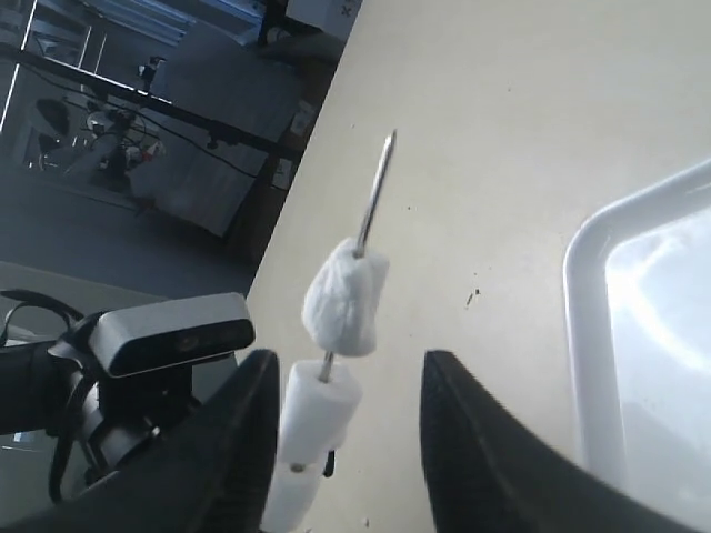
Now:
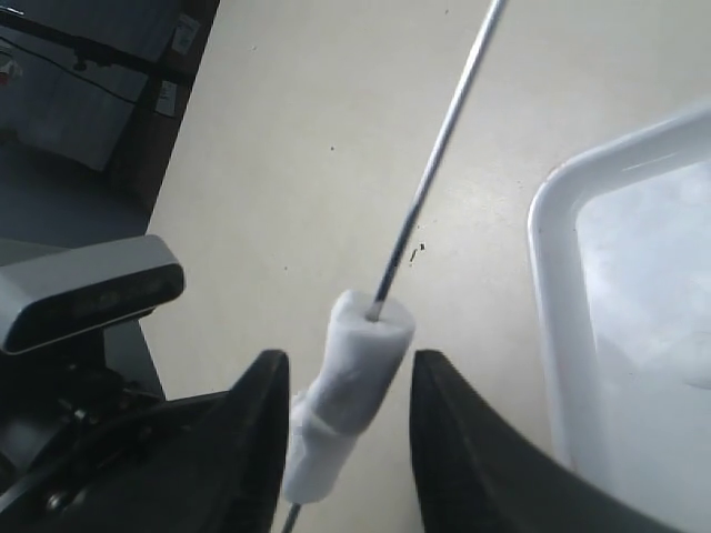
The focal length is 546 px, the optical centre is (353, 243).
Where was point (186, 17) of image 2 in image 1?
[304, 103]
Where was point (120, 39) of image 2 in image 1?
[247, 123]
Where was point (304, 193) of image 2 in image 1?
[384, 247]
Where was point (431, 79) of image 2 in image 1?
[494, 147]
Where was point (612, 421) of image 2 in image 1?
[628, 442]
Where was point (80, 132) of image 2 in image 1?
[207, 202]
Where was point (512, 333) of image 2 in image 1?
[549, 366]
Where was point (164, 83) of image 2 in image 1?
[281, 160]
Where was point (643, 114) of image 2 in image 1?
[663, 172]
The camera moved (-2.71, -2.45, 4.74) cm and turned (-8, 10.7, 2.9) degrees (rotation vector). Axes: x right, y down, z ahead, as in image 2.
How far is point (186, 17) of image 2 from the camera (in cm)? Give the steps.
Match in image 1: (304, 103)
Lens distortion: small
Corrected for the turn = (304, 103) rotated by (8, -10.7, -2.9) degrees = (183, 17)
Shift in x = 183 - 186 = -3 px, too small to triangulate
Depth ~ 164.3 cm
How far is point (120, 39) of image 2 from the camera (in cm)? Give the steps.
Match in image 1: (247, 123)
Lens distortion: small
Corrected for the turn = (247, 123) rotated by (8, -10.7, -2.9) degrees = (120, 39)
Shift in x = 120 - 120 = 0 px, too small to triangulate
Depth ~ 158.0 cm
